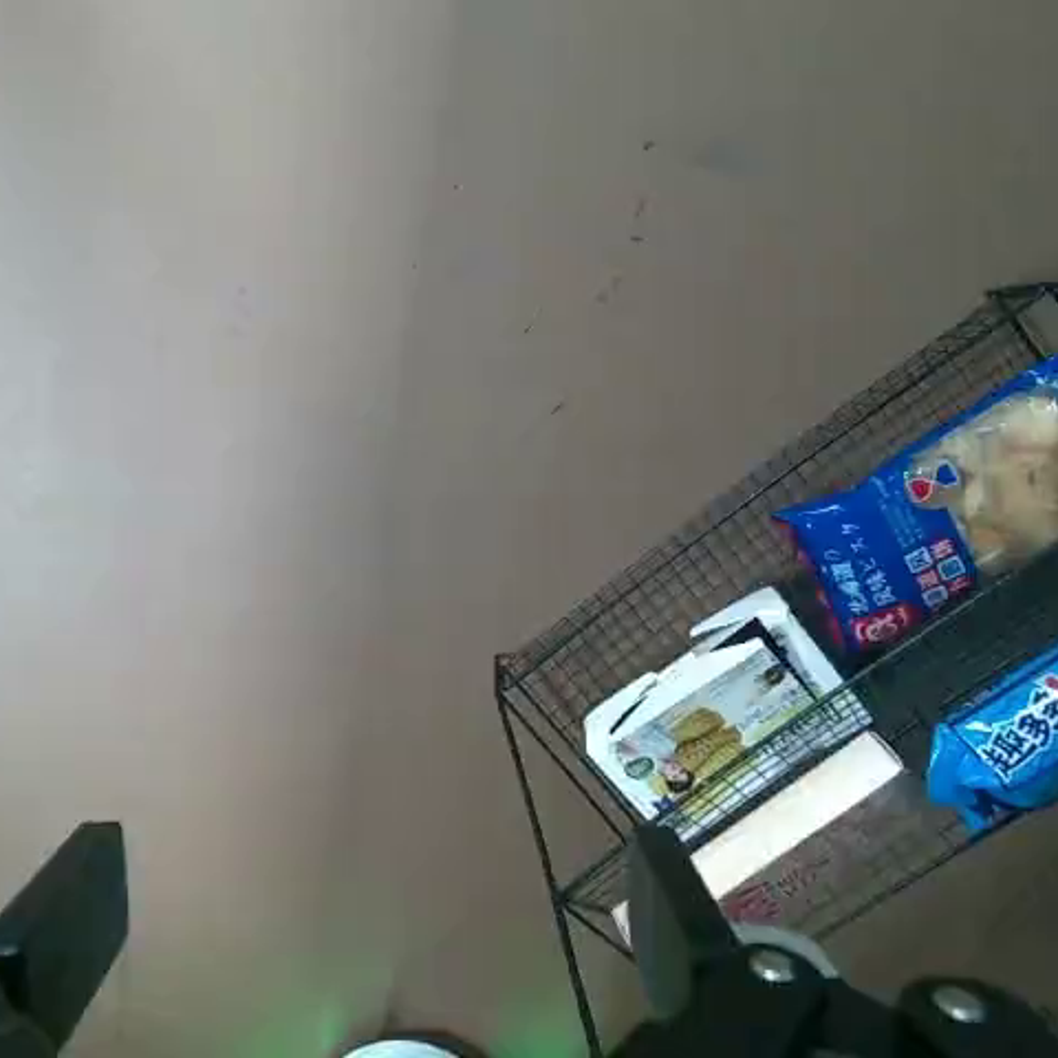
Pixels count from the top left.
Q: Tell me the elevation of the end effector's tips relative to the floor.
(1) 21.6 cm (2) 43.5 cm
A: (2)
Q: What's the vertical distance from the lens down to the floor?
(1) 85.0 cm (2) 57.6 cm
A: (2)
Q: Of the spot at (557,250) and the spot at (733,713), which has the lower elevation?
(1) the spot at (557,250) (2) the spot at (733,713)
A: (1)
